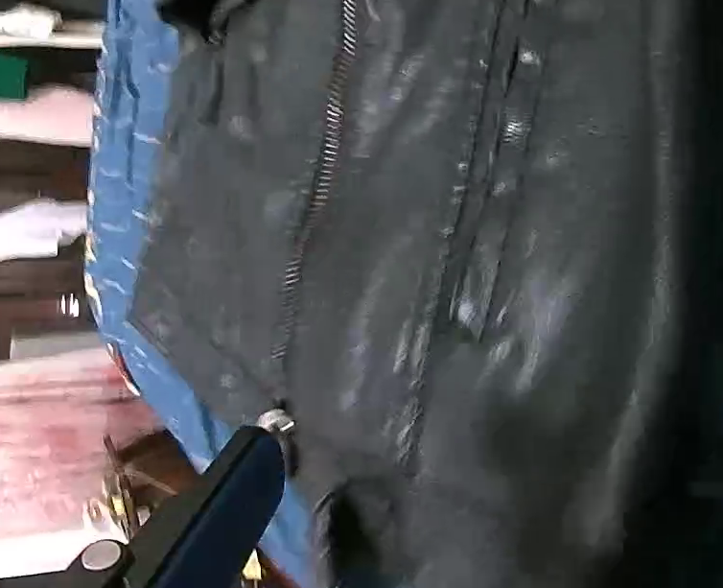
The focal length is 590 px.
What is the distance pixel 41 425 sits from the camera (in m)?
1.870

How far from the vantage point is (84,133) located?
159.5 centimetres

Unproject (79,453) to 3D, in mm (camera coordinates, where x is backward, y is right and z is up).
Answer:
(-1964, -1076, -579)

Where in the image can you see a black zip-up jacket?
(477, 143)

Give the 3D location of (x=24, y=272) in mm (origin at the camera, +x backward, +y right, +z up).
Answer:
(-1724, -1129, 46)

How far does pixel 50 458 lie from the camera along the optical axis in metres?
1.907

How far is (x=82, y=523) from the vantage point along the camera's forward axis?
203.4 cm

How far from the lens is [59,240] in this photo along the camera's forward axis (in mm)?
1713

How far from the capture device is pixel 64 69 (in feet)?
4.944

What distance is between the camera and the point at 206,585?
0.282 feet

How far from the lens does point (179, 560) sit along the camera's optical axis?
81mm
